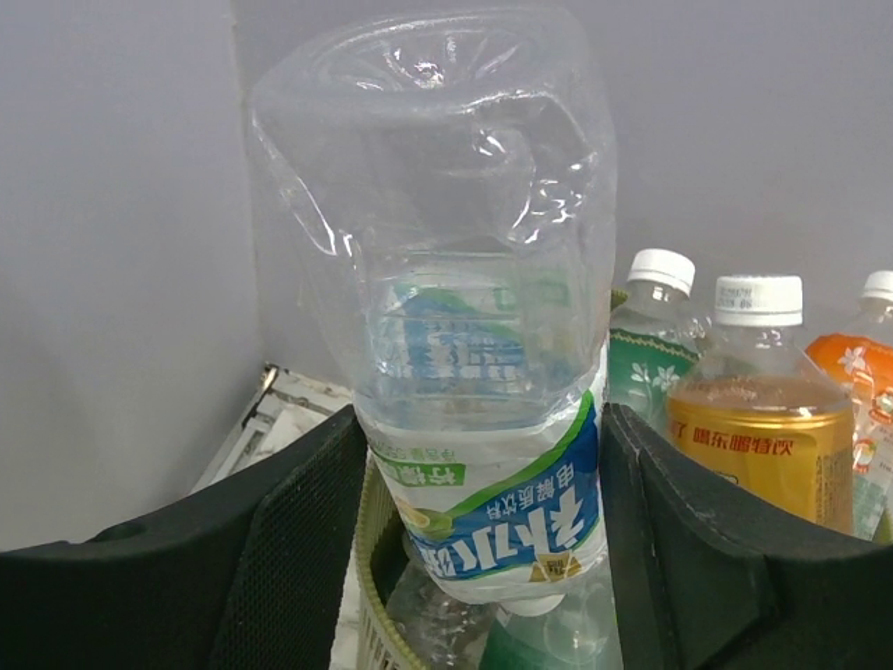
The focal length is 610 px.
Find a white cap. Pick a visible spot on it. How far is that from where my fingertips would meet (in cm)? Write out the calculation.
Where the fingertips would meet: at (482, 418), depth ≈ 14.9 cm
White cap: at (759, 300), depth ≈ 21.1 cm
Forward = object depth - fingertip depth = 21.1 - 14.9 = 6.2 cm
Right of the fingertips ≈ 9.4 cm
Down from the fingertips ≈ -3.3 cm
Straight-line distance = √(forward² + right² + down²) = √(6.2² + 9.4² + (-3.3)²) = 11.7 cm
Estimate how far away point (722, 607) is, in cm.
6.7
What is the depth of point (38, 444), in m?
0.332
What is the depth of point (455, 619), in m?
0.275
